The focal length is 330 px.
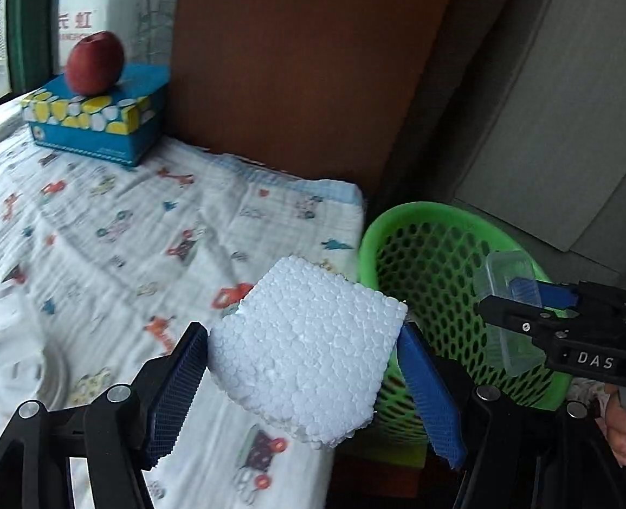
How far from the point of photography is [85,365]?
0.212m

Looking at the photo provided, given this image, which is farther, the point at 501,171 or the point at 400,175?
the point at 400,175

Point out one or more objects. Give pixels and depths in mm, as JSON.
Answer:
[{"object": "blue-and-yellow box", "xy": [95, 125], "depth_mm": 326}, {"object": "white beaded foam block", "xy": [306, 356], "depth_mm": 108}, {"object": "bed sheet", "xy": [85, 243], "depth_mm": 287}, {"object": "apple", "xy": [94, 63], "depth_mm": 295}]

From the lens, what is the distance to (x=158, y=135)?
16.02 inches

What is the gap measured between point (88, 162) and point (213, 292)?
0.918 feet

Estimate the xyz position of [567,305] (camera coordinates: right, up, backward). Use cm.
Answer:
(19.6, -4.1, -19.9)

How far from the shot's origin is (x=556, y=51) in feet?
1.283

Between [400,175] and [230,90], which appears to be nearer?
[230,90]

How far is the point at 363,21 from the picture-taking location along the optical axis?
0.283 m

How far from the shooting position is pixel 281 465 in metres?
0.198

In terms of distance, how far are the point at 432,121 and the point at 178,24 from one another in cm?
53.9

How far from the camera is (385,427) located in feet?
1.031

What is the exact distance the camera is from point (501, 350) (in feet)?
0.671

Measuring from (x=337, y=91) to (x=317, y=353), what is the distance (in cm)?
32.3

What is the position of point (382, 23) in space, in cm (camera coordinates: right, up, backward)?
(7.5, 23.8, -28.1)

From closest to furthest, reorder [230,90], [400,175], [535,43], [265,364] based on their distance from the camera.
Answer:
[265,364] < [230,90] < [535,43] < [400,175]

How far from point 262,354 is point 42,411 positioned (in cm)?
7.2

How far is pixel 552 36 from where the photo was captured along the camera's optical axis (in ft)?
1.231
